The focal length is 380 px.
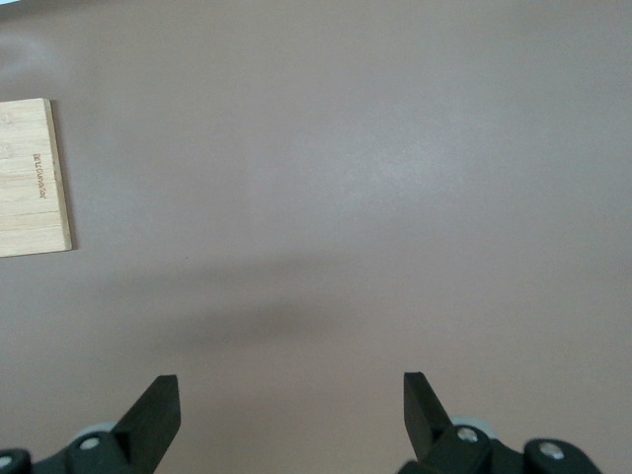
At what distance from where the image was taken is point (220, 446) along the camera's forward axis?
63.6 cm

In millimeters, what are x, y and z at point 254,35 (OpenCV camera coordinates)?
(-97, -308, 575)

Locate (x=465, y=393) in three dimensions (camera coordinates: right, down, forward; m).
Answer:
(0.238, 0.250, 0.613)

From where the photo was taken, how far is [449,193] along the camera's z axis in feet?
1.923

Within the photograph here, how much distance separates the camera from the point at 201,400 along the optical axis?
630mm

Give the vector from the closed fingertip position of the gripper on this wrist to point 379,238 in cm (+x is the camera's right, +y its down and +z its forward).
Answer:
(10.6, -6.0, 43.2)

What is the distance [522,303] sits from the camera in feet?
1.959

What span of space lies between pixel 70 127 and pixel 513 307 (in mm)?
753

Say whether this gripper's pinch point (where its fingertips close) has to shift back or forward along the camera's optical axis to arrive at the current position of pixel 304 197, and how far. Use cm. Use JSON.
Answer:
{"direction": "forward", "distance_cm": 43.0}

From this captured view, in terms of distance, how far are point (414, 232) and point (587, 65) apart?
353 mm

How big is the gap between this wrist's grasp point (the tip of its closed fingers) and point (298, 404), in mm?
508

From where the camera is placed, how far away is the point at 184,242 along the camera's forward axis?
607mm

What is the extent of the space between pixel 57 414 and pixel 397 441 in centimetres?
57.2

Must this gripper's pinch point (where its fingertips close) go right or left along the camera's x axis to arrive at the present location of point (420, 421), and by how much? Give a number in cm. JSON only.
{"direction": "right", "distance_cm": 4.4}

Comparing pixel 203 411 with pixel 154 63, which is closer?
pixel 154 63

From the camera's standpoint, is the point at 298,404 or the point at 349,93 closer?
the point at 349,93

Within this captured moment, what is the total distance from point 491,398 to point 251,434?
39.7cm

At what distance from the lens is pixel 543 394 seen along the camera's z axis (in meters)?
0.609

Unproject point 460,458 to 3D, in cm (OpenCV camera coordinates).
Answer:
(3.6, 5.5, 9.5)

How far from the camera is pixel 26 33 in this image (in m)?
0.585

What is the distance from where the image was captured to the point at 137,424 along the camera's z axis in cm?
11.5

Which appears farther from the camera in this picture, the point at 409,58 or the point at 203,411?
the point at 203,411

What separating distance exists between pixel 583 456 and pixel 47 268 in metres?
0.729

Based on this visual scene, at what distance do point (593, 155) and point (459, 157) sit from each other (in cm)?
20.2

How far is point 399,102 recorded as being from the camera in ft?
1.891
